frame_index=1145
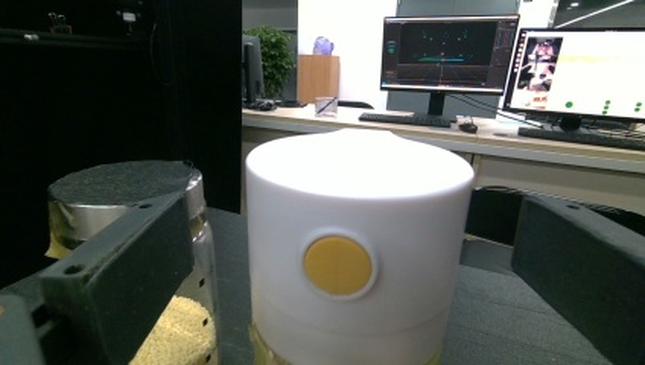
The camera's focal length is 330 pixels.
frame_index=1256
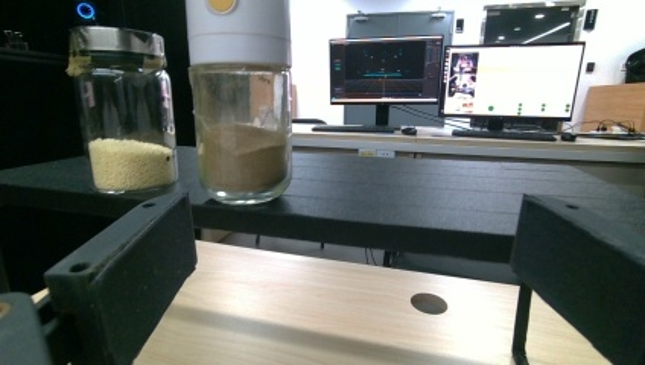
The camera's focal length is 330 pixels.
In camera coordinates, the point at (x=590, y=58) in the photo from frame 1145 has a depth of 1316 millimeters.
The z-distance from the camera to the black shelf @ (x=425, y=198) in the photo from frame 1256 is 217 millimeters.
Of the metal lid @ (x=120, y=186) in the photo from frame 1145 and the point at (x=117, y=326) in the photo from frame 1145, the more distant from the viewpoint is the metal lid @ (x=120, y=186) in the photo from frame 1145.
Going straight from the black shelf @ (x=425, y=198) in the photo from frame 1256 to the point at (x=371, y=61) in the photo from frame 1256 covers 1696 millimeters.
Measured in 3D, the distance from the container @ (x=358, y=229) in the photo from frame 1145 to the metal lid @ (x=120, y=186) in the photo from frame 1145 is 103 millimeters.
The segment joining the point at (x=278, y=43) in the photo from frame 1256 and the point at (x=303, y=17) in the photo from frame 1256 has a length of 4603 millimeters.
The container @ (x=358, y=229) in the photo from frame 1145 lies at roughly 64 millimeters from the camera.
